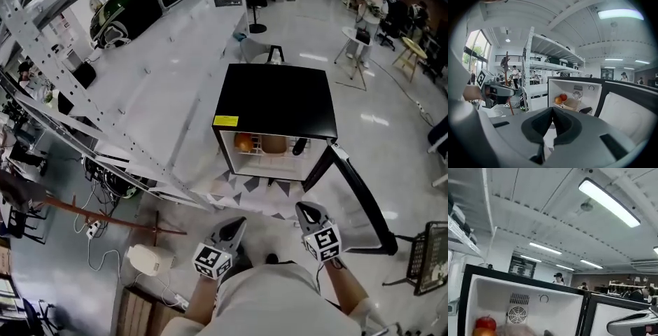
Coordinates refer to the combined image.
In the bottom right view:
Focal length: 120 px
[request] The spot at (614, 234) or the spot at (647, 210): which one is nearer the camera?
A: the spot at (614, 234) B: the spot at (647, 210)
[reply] B
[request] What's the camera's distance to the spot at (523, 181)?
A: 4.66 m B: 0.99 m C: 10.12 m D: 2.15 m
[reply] D
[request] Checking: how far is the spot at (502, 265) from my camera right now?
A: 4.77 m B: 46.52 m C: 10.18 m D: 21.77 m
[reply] A
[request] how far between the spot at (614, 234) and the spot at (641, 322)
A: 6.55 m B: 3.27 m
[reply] B
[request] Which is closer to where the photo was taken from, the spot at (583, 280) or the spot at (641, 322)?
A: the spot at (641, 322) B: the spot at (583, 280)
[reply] A
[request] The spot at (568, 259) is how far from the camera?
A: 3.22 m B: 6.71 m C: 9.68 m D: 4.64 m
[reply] D
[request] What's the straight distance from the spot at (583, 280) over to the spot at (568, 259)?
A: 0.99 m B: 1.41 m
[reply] B
